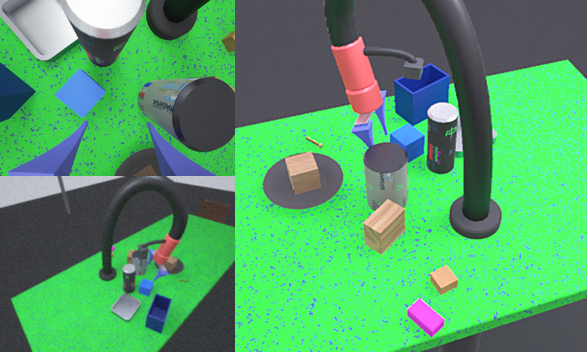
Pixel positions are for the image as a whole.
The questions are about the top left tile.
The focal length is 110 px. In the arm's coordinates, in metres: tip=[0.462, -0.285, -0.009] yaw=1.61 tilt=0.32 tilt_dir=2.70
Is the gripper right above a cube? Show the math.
Cube: at (81, 93)
Spot straight below the gripper: (113, 112)
Error right in the picture ≈ -0.051 m
Error up in the picture ≈ 0.039 m
Picture right, in the arm's axes = (cos(yaw), sin(yaw)) = (cos(1.61), sin(1.61)) = (-0.039, 0.999)
Picture up, in the arm's axes = (-sin(yaw), cos(yaw)) = (-0.999, -0.039)
Move = error right × picture right + error up × picture up = -0.051 × (-0.039, 0.999) + 0.039 × (-0.999, -0.039) = (-0.037, -0.052) m
New position = tip + move = (0.462, -0.285) + (-0.037, -0.052) = (0.425, -0.337) m
Distance to move = √((-0.037)² + (-0.052)²) = 0.064 m
Lined up (within 0.02 m)? 0.064 ≥ 0.02, so no
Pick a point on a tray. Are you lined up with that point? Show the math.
Tray: at (40, 27)
Spot straight below the gripper: (113, 112)
Error right in the picture ≈ -0.124 m
Error up in the picture ≈ 0.139 m
Picture right, in the arm's axes = (cos(yaw), sin(yaw)) = (cos(1.61), sin(1.61)) = (-0.039, 0.999)
Picture up, in the arm's axes = (-sin(yaw), cos(yaw)) = (-0.999, -0.039)
Move = error right × picture right + error up × picture up = -0.124 × (-0.039, 0.999) + 0.139 × (-0.999, -0.039) = (-0.134, -0.129) m
New position = tip + move = (0.462, -0.285) + (-0.134, -0.129) = (0.328, -0.414) m
Distance to move = √((-0.134)² + (-0.129)²) = 0.186 m
Lined up (within 0.02 m)? 0.186 ≥ 0.02, so no
